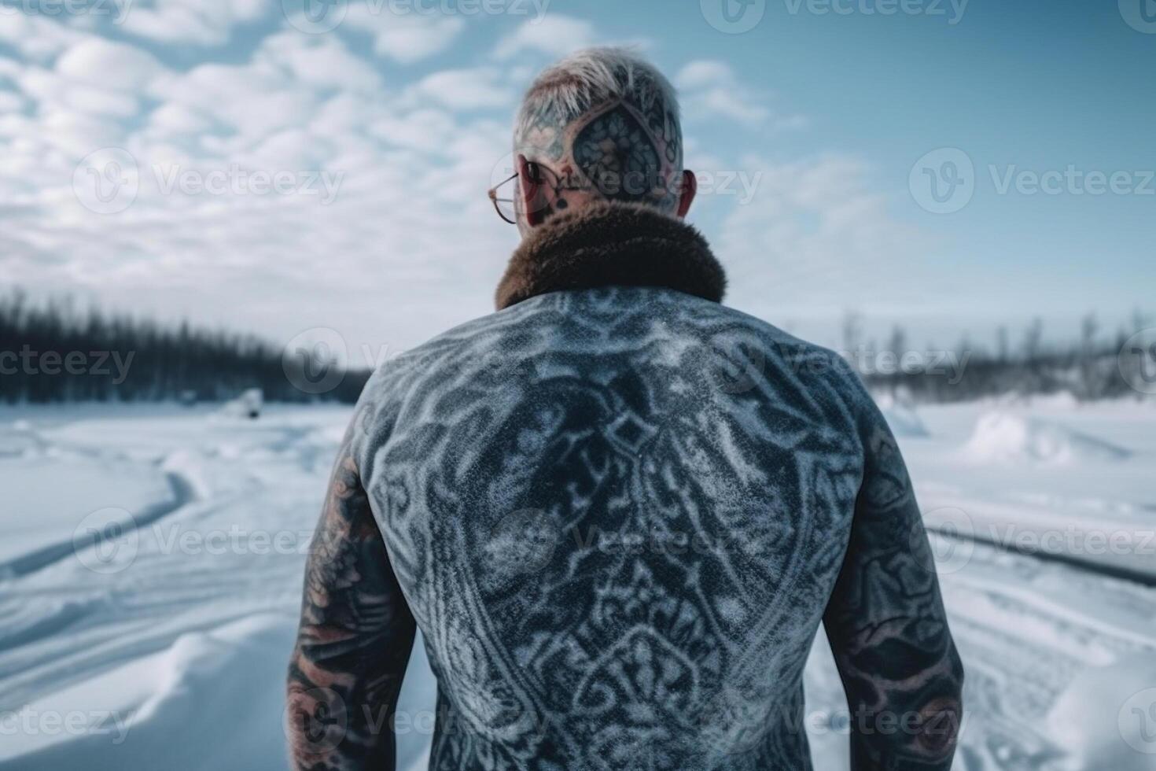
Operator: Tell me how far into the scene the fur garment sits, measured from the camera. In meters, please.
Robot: 0.766 meters
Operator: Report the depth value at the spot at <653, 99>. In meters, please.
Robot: 0.927 meters
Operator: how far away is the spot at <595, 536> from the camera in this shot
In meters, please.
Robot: 0.684 meters
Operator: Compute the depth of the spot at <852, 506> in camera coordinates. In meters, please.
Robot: 0.730 meters
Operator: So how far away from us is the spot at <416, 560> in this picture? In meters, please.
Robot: 0.724 meters
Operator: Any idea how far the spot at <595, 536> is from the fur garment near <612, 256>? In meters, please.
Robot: 0.273 meters
